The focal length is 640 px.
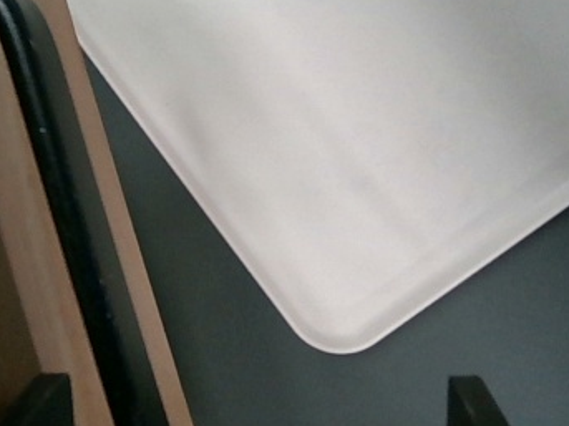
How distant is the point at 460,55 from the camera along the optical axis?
37.3cm

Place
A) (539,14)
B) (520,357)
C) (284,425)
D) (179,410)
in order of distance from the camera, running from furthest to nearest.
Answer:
(284,425)
(520,357)
(539,14)
(179,410)

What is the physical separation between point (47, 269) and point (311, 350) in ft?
0.830

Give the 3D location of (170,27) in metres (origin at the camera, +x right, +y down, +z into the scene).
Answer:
(-0.073, -0.118, 0.398)

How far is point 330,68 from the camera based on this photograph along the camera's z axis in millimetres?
386

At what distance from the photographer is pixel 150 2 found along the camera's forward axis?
15.69 inches

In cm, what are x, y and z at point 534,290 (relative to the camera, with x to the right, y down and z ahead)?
(15.0, 4.6, 38.3)

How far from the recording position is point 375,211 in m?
0.392

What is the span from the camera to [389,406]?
0.406 m

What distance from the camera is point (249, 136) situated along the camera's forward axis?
399mm

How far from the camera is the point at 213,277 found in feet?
1.358

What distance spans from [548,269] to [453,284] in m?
0.056

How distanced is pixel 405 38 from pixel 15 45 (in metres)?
0.275

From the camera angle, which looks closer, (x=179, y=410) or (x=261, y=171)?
(x=179, y=410)

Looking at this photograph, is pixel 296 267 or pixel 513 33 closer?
pixel 513 33

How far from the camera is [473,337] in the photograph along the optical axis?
39.3cm

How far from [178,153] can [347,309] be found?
0.145m

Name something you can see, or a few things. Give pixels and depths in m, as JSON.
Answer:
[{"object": "handle", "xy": [70, 251], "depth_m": 0.148}, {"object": "tray", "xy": [335, 68], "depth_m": 0.385}]
